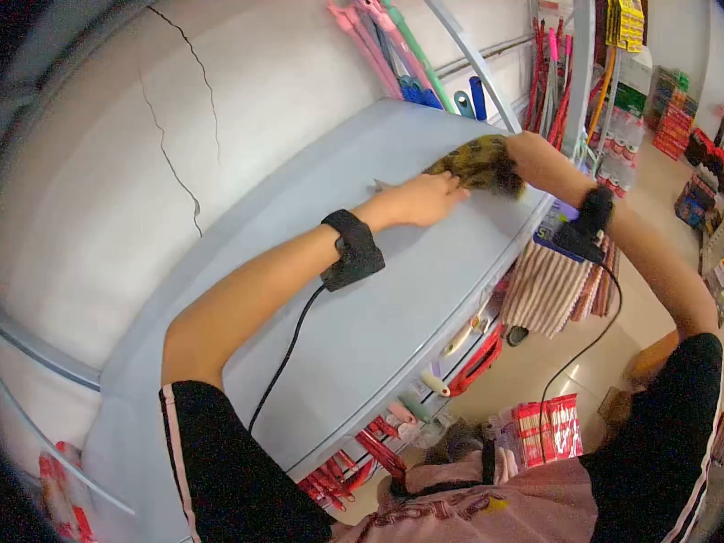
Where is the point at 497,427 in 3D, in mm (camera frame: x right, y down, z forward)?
(497, 595, 834)

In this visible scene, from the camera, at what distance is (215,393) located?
7.32 inches

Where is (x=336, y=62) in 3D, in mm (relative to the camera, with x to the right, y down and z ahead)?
(-73, -506, 531)

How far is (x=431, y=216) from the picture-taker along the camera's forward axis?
0.281 meters

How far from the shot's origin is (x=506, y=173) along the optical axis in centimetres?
33.7

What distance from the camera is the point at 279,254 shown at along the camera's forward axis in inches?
9.05

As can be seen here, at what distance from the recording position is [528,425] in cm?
71.7

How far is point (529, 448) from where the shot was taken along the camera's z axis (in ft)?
2.154

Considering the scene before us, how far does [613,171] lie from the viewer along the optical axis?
1.230m

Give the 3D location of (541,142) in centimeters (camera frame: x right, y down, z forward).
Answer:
(20.7, -15.2, 24.8)

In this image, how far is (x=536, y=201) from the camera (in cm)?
32.8

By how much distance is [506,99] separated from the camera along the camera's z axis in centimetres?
103.3
